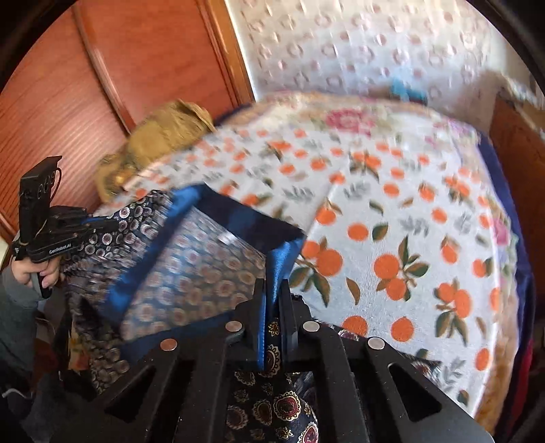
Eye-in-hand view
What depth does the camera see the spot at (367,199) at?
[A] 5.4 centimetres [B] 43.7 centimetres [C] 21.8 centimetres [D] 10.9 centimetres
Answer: [C]
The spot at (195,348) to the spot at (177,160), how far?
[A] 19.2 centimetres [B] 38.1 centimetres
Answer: [B]
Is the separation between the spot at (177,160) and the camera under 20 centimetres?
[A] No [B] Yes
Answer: [A]
